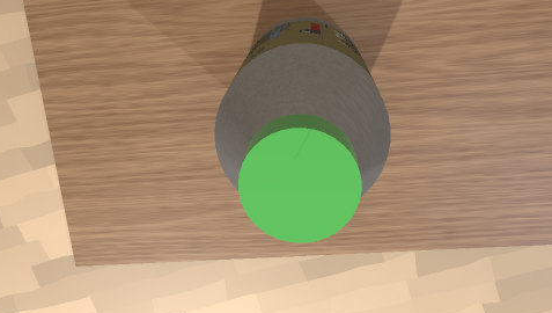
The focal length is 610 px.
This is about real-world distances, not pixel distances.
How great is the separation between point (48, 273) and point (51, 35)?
0.13 meters

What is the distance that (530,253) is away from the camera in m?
0.30

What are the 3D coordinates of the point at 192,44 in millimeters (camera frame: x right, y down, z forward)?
(-38, -51, 274)

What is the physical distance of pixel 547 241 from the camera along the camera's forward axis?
0.30m

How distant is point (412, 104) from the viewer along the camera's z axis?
0.912 ft

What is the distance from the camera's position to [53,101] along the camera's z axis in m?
0.29

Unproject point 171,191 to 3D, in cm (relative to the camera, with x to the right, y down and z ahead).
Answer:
(-5.1, 1.7, 29.8)

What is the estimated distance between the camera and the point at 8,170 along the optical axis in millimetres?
302

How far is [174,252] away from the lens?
0.31m

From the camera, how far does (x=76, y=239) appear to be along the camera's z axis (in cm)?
30.9

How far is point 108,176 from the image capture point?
297 millimetres
